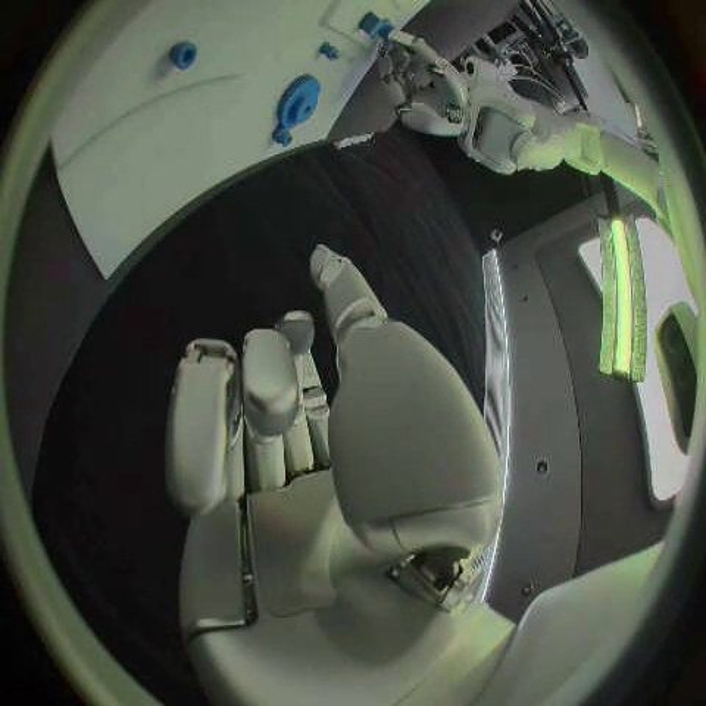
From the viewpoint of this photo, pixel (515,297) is 1.722 metres away.
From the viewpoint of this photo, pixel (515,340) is 1.559 metres away.
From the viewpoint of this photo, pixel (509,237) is 2.086 metres away.
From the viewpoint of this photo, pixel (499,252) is 2.152 metres away.
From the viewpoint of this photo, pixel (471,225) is 2.243 metres away.
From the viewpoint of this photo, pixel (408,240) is 1.137 metres away.
